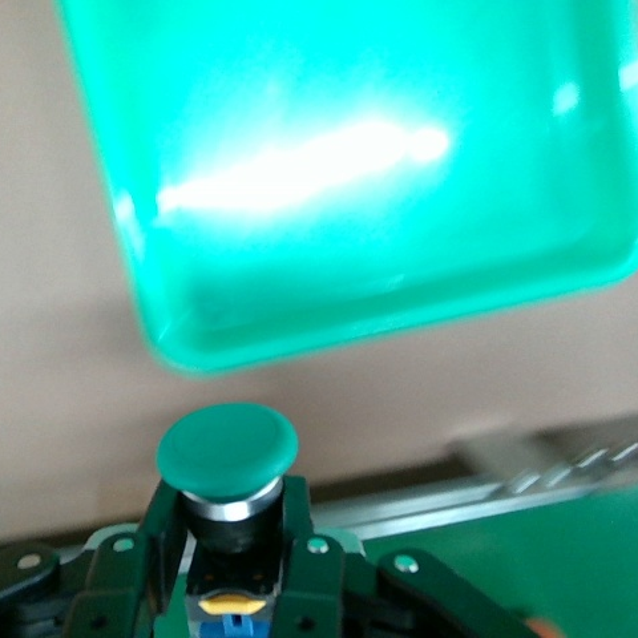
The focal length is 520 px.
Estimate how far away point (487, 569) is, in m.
0.22
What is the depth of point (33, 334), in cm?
27.5
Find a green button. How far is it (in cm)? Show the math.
Location: (223, 451)
Opposite edges: (162, 473), (293, 430)
Size in the image = √((293 - 162)² + (473 - 430)²) = 138 px
True size ≈ 3.8 cm
Distance from the camera = focal length · true size / size in the image = 520 · 3.8 / 138 = 14.3 cm
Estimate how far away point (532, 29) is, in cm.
24.9
